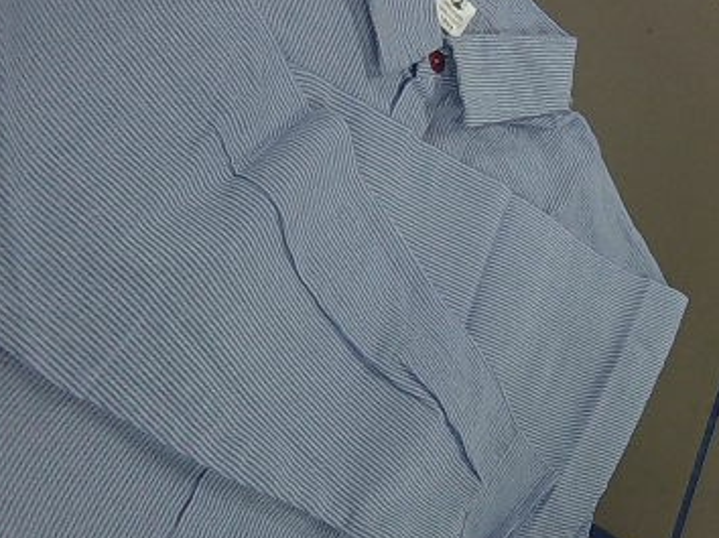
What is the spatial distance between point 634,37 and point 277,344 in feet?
1.15

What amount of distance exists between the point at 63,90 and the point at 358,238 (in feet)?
0.52

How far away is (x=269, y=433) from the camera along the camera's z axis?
1.476 ft

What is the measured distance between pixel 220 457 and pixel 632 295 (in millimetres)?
323

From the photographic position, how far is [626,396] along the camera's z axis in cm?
61.0

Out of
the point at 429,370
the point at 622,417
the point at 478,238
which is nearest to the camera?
the point at 429,370

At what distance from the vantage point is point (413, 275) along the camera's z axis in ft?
1.68

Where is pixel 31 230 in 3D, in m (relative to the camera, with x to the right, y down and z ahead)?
(-0.127, -0.015, 0.381)

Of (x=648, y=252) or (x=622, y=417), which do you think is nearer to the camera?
(x=622, y=417)

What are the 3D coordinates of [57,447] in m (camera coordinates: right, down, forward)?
(-0.124, 0.074, 0.398)

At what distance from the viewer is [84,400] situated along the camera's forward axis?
0.40 meters

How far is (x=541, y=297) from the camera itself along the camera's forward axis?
57.4 centimetres

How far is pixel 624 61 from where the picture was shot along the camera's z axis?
2.066 feet

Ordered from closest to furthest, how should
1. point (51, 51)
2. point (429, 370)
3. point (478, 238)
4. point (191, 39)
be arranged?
point (51, 51) → point (191, 39) → point (429, 370) → point (478, 238)

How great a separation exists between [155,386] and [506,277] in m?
0.23

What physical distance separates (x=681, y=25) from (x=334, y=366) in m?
0.38

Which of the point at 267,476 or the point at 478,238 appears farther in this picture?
the point at 478,238

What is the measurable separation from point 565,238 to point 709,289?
176 millimetres

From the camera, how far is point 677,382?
26.40 inches

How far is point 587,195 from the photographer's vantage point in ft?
1.98

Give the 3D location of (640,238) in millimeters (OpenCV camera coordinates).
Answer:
(194, -21, 640)

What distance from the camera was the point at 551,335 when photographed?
0.58 meters

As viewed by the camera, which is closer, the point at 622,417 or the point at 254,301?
the point at 254,301
